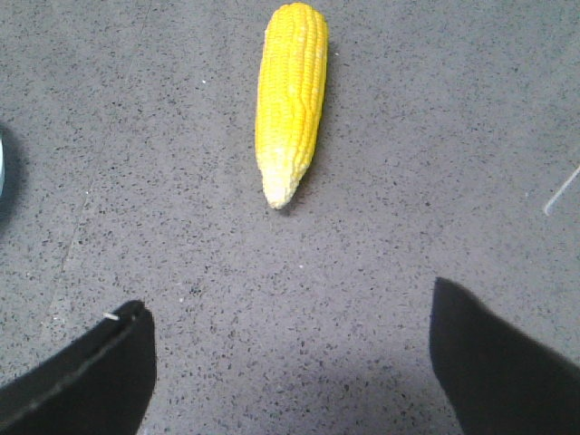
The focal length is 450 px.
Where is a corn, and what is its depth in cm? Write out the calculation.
Position in the image: (293, 70)
Endpoints: (258, 102), (321, 109)
Apparent size = sqrt((321 - 258)^2 + (109 - 102)^2) = 63 px
True size ≈ 4.5 cm
Distance = focal length * true size / apparent size = 450 * 4.5 / 63 = 32.1 cm
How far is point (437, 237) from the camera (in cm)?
30.2
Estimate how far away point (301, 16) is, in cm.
34.9
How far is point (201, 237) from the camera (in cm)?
29.6
